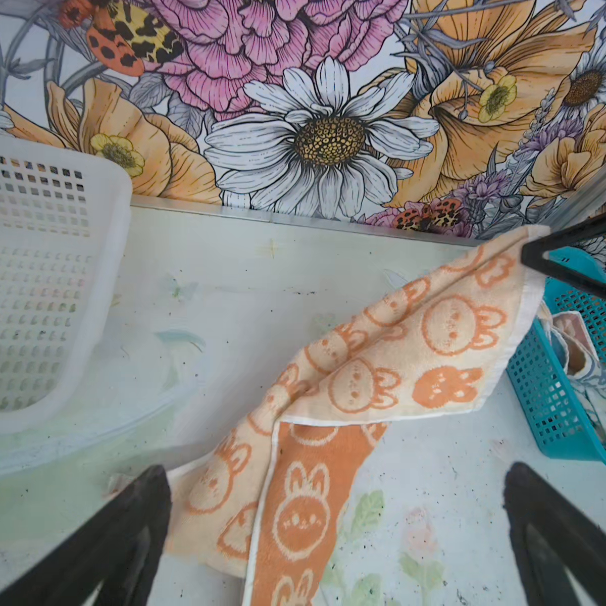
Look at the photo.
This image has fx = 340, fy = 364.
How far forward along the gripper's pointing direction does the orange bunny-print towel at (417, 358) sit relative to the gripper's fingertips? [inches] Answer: 6.9 inches
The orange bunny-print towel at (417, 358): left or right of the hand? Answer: right
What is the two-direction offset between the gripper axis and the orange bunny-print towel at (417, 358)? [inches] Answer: 2.7 inches to the right and 3.6 inches down
